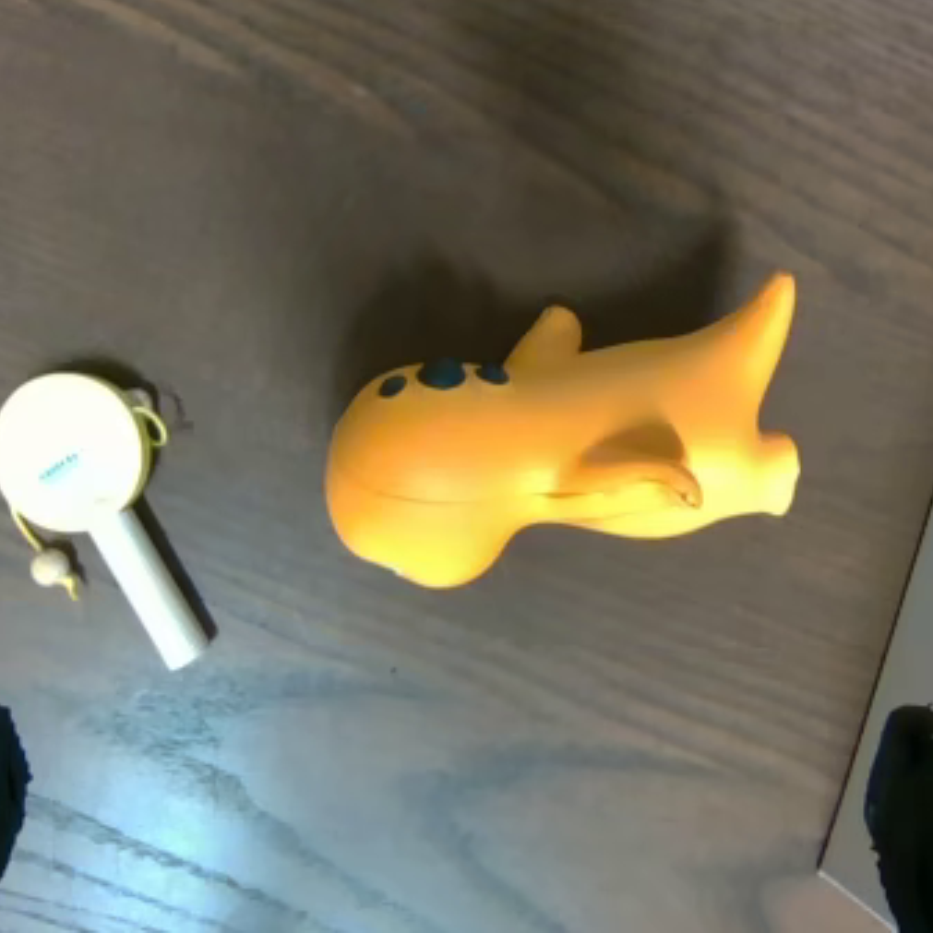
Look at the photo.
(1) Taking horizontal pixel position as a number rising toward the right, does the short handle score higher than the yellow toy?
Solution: no
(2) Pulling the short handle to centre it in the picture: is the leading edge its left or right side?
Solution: right
